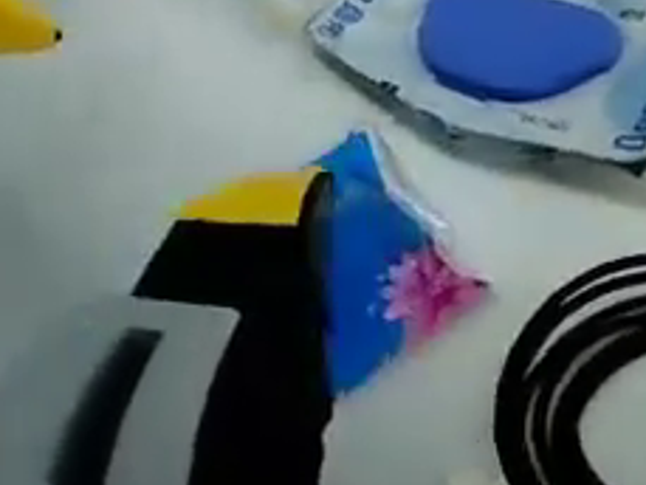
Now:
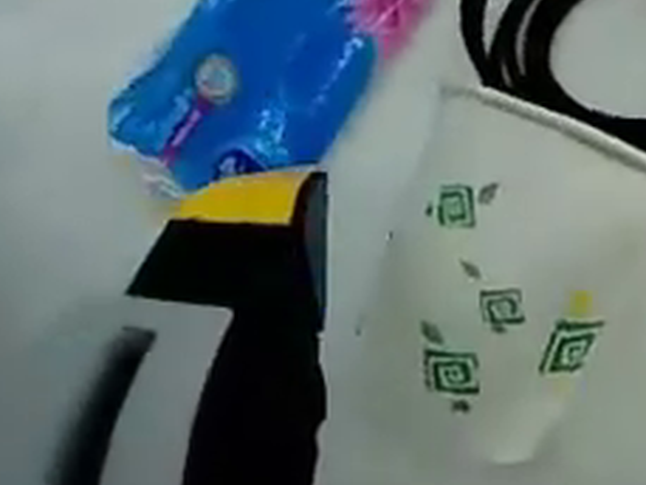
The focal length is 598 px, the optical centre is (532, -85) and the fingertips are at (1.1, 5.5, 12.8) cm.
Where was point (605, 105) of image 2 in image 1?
out of view
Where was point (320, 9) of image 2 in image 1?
[356, 274]
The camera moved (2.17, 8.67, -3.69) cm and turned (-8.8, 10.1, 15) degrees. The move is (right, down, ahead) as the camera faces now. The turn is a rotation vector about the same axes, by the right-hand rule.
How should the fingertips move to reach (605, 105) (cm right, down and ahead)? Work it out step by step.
In image 1: out of view, so can't triangulate
Estimated depth ≈ 19.6 cm
Right of the camera ≈ 2.5 cm
Down from the camera ≈ 6.5 cm
Offset = (right, down, depth) - fingertips = (2.5, 6.5, 19.6) - (1.1, 5.5, 12.8) = (1.4, 1.0, 6.8) cm
Between the fingers? no
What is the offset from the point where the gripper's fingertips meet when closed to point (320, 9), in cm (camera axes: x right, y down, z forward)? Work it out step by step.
In image 1: (356, 274)
Lens distortion: too large to triangulate
Estimated depth ≈ 22.9 cm
Right of the camera ≈ -8.6 cm
Down from the camera ≈ 3.8 cm
Offset = (right, down, depth) - fingertips = (-8.6, 3.8, 22.9) - (1.1, 5.5, 12.8) = (-9.7, -1.7, 10.1) cm
Between the fingers? no
